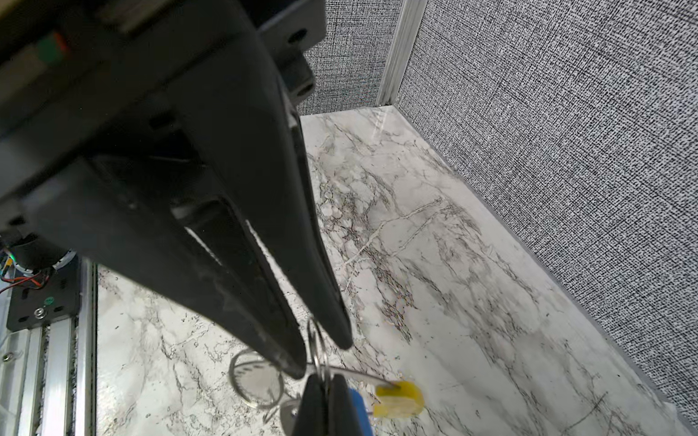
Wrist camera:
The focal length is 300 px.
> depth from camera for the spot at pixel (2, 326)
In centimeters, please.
Approximately 34.2 centimeters
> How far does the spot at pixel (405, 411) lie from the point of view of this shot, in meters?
Approximately 0.132 meters
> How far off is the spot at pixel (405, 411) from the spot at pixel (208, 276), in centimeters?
Approximately 10.6 centimeters
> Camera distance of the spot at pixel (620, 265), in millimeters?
Approximately 525 millimeters
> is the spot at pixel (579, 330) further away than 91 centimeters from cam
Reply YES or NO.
NO
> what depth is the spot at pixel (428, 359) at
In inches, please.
Approximately 17.2 inches
